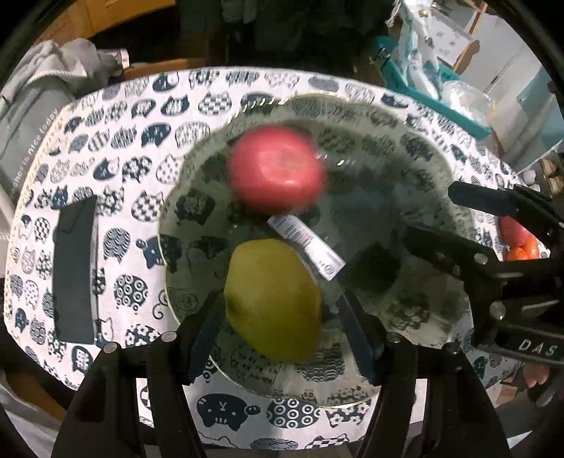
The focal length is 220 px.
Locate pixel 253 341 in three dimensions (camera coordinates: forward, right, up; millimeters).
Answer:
(106, -15, -56)

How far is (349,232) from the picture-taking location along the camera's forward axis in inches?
7.27

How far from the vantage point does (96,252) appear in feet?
0.528

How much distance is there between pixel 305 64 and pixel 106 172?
0.621 meters

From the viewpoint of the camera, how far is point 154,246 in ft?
0.572

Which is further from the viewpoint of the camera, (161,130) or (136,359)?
(161,130)

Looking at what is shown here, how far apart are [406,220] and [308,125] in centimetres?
13.9

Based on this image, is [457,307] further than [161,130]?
No

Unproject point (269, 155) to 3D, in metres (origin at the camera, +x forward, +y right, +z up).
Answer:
(0.128, -0.007, 0.051)

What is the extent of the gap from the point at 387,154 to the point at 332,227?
0.100 meters

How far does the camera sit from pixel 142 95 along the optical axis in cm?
19.8

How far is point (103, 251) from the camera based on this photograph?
0.164 m

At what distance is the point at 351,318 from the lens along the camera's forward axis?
0.289ft

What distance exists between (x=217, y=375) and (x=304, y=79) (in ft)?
1.057

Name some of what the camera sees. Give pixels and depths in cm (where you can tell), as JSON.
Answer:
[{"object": "clear glass bowl", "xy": [163, 247]}, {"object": "cat-print tablecloth", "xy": [141, 141], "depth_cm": 19.6}, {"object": "black flat rectangle", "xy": [74, 271]}, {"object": "red apple", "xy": [277, 169], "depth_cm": 12.8}, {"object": "white barcode label", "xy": [305, 247], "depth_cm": 17.7}, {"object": "yellow-green pear", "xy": [273, 299], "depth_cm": 10.5}]

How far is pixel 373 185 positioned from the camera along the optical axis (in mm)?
195

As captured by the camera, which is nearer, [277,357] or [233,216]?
[277,357]

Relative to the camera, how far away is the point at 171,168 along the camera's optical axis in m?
0.195
